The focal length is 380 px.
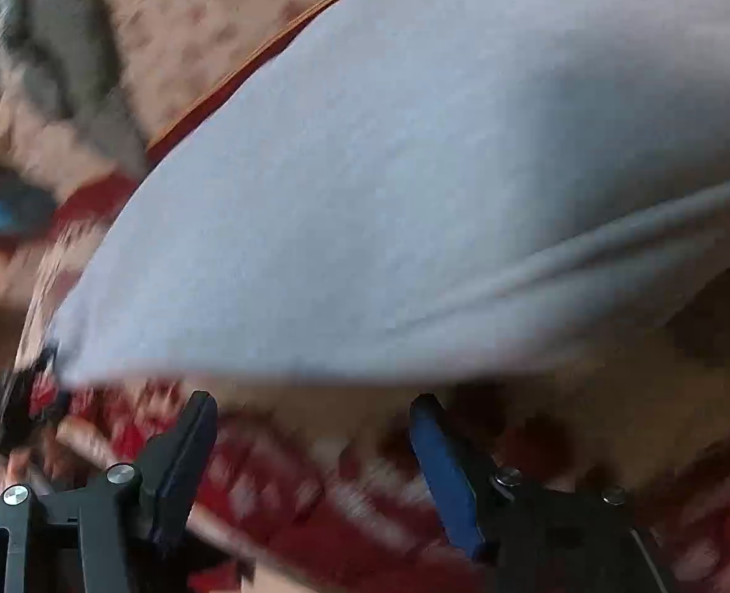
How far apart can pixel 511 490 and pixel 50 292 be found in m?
0.84

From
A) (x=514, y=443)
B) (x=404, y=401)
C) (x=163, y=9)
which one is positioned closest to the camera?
(x=514, y=443)

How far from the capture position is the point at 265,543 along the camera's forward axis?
0.18 metres

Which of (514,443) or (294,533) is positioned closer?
(514,443)

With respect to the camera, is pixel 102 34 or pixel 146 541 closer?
pixel 146 541

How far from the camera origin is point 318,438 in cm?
17.7

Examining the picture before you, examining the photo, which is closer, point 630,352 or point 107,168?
point 630,352

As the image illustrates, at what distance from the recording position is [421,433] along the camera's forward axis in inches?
4.15

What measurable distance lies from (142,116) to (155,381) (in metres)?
0.46

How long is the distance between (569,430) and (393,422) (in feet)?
0.24

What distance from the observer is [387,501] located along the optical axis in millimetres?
146

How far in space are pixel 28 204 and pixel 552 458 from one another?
54.02 inches

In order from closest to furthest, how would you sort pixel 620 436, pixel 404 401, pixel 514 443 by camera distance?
pixel 620 436
pixel 514 443
pixel 404 401

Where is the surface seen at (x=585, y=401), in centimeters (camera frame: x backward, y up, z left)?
(-11.4, -3.6, -7.8)

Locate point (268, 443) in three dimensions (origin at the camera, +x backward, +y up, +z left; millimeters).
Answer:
(-197, -82, 52)

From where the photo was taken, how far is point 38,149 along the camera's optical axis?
0.63 metres

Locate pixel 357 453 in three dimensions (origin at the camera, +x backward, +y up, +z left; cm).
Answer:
(-16.1, -7.0, 0.2)

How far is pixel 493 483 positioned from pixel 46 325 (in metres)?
0.81

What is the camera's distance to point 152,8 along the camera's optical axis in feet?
1.18

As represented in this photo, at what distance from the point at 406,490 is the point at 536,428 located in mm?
59

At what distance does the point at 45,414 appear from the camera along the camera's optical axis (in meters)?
0.37

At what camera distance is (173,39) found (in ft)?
1.28

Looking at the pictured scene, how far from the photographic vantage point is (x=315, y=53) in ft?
0.56
